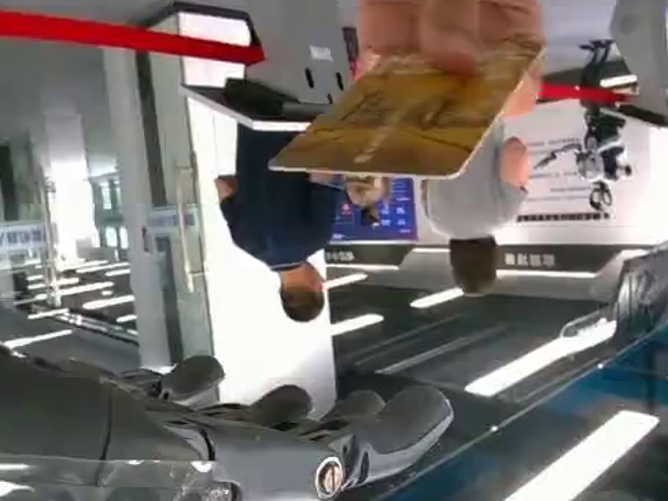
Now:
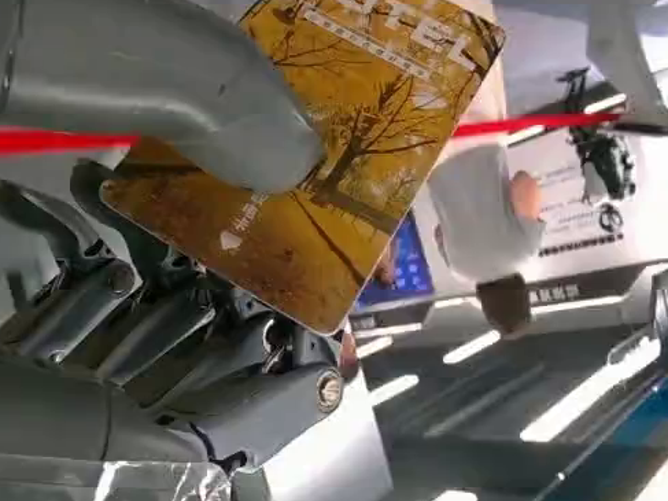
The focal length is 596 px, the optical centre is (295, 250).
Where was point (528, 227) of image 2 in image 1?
[510, 193]
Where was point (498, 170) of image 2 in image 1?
[493, 133]
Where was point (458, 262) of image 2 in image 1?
[437, 215]
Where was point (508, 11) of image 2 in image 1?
out of view
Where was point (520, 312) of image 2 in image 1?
[486, 274]
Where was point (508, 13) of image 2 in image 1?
out of view
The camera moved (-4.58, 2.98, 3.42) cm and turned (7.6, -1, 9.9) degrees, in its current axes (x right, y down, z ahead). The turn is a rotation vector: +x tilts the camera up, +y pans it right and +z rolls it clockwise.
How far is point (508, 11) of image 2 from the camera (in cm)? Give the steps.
Same point in image 1: out of view, so can't triangulate
Depth by eye: about 346.9 cm
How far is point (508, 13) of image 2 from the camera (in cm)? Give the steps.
Same point in image 1: out of view, so can't triangulate
Depth by eye: about 350.2 cm
